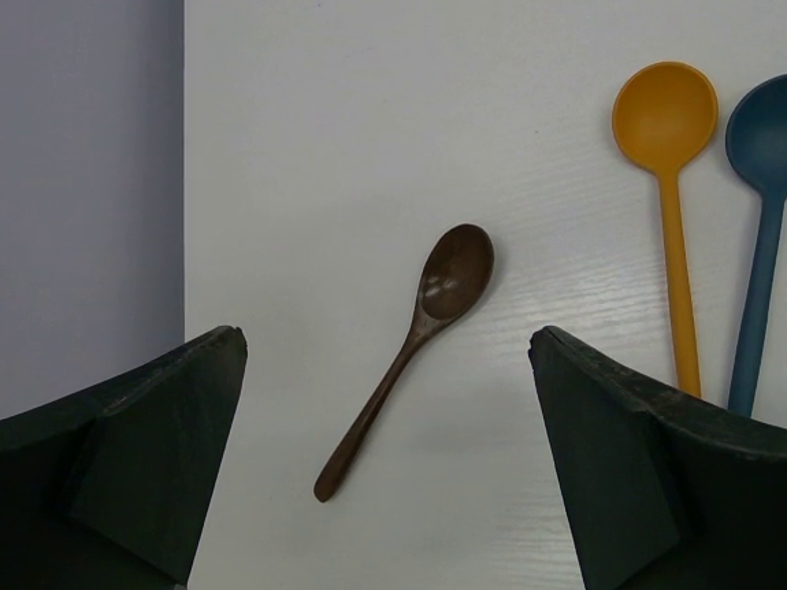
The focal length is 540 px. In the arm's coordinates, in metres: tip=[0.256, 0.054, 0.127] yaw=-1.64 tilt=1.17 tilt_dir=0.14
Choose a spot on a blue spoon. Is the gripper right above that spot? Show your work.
Blue spoon: at (782, 129)
Going straight down, the gripper lands at: (503, 358)
Offset right in the image ≈ 0.121 m
Offset up in the image ≈ 0.084 m
Image right, in the arm's axes = (cos(yaw), sin(yaw)) = (cos(-1.64), sin(-1.64)) = (-0.069, -0.998)
Image up, in the arm's axes = (-sin(yaw), cos(yaw)) = (0.998, -0.069)
Move = offset right * image right + offset up * image up = 0.121 * (-0.069, -0.998) + 0.084 * (0.998, -0.069) = (0.075, -0.127) m
New position = tip + move = (0.256, 0.054) + (0.075, -0.127) = (0.331, -0.073) m
Length of the move = sqrt(0.075^2 + (-0.127)^2) = 0.147 m
Lined up (within 0.02 m)? 0.147 >= 0.02, so no
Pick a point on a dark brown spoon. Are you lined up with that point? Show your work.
Dark brown spoon: at (457, 271)
Going straight down, the gripper lands at: (503, 358)
Offset right in the image ≈ -0.015 m
Offset up in the image ≈ 0.039 m
Image right, in the arm's axes = (cos(yaw), sin(yaw)) = (cos(-1.64), sin(-1.64)) = (-0.069, -0.998)
Image up, in the arm's axes = (-sin(yaw), cos(yaw)) = (0.998, -0.069)
Move = offset right * image right + offset up * image up = -0.015 * (-0.069, -0.998) + 0.039 * (0.998, -0.069) = (0.040, 0.012) m
New position = tip + move = (0.256, 0.054) + (0.040, 0.012) = (0.296, 0.066) m
Length of the move = sqrt(0.040^2 + 0.012^2) = 0.042 m
Lined up (within 0.02 m)? 0.042 >= 0.02, so no
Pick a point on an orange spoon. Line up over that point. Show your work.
Orange spoon: at (664, 121)
Going straight down, the gripper lands at: (503, 358)
Offset right in the image ≈ 0.080 m
Offset up in the image ≈ 0.097 m
Image right, in the arm's axes = (cos(yaw), sin(yaw)) = (cos(-1.64), sin(-1.64)) = (-0.069, -0.998)
Image up, in the arm's axes = (-sin(yaw), cos(yaw)) = (0.998, -0.069)
Move = offset right * image right + offset up * image up = 0.080 * (-0.069, -0.998) + 0.097 * (0.998, -0.069) = (0.091, -0.087) m
New position = tip + move = (0.256, 0.054) + (0.091, -0.087) = (0.347, -0.033) m
Length of the move = sqrt(0.091^2 + (-0.087)^2) = 0.126 m
Lined up already (within 0.02 m)? 0.126 >= 0.02, so no
